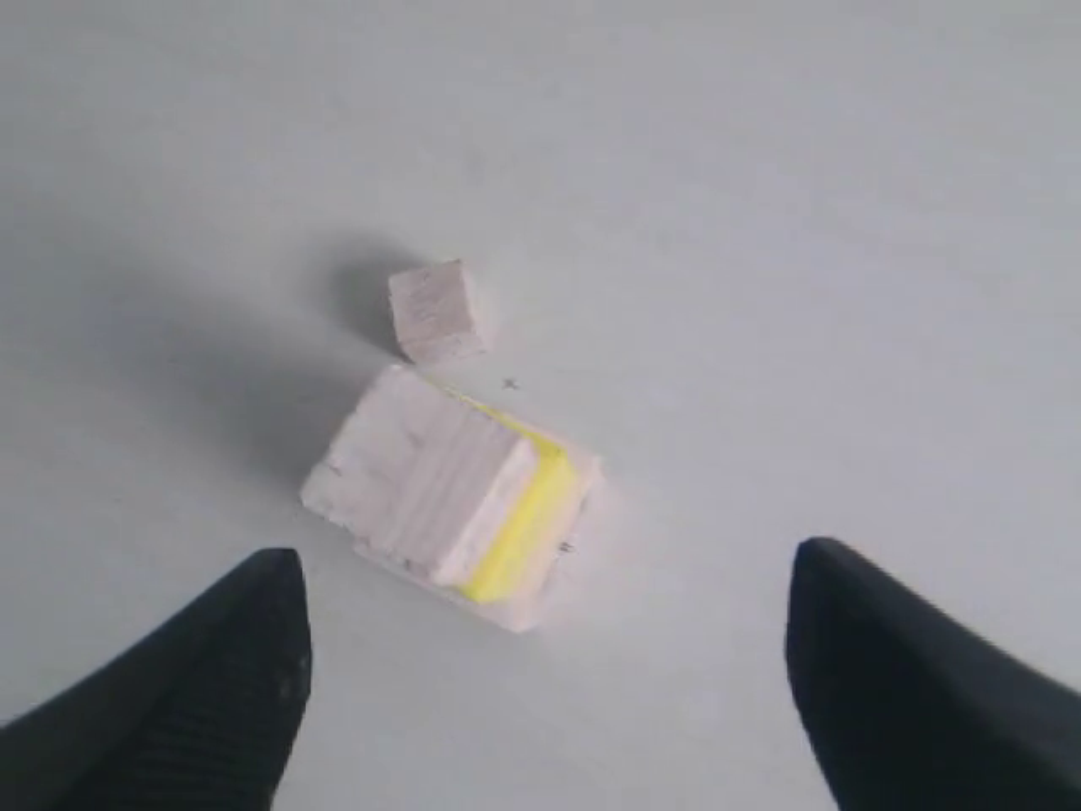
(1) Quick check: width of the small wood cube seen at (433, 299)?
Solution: 4.3 cm.
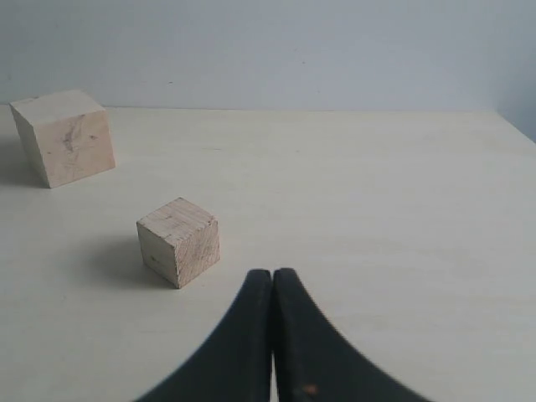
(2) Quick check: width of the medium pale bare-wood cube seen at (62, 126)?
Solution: 10.2 cm.
